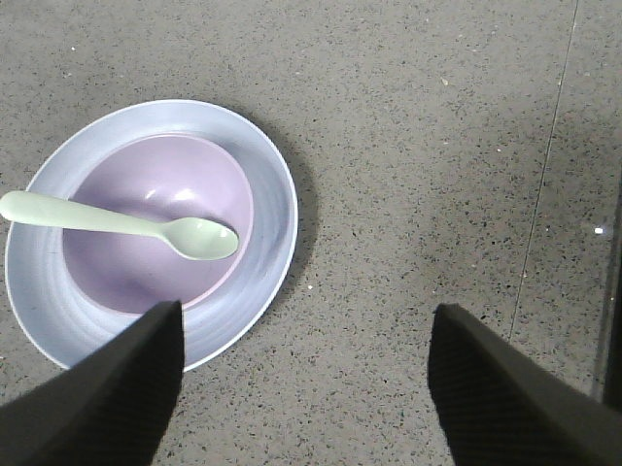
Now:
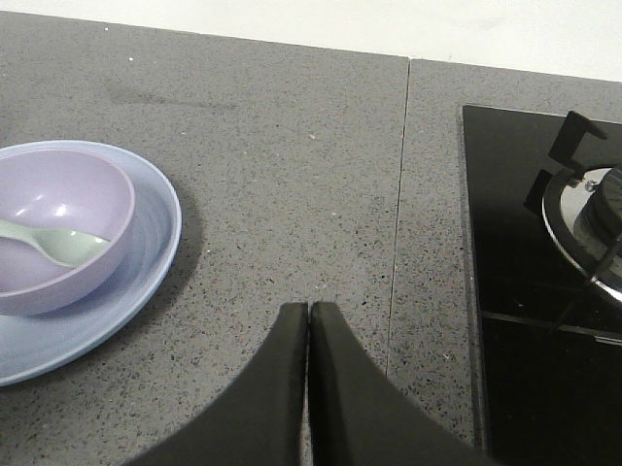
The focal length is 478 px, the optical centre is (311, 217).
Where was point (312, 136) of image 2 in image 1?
[444, 80]
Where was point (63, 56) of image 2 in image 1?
out of view
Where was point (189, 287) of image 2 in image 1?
[305, 278]
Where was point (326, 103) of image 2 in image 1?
[465, 24]
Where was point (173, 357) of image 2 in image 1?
[292, 355]
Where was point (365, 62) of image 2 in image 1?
out of view
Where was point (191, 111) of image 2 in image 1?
[306, 39]
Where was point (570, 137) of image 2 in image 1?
out of view
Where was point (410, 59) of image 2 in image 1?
out of view
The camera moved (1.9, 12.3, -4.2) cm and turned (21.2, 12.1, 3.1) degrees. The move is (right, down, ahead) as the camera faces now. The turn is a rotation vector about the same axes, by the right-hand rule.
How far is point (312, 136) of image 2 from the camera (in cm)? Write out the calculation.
In image 1: (444, 80)
Lens distortion: small
Corrected for the turn = (444, 80) rotated by (-21.2, -12.1, -3.1) degrees = (334, 259)
Parallax in y = 259 - 136 = 123 px
Pixels from centre = 259 - 217 = 42 px
Depth = (focal length * move down - pixels from centre * move ahead) / parallax = (478 * 12.3 - 42 * (-4.2)) / 123 = (5879.4 - (-176.4)) / 123 = 6055.8 / 123 = 49.2 cm
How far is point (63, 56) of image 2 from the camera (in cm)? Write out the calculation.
In image 1: out of view, so can't triangulate
Depth: about 60.0 cm
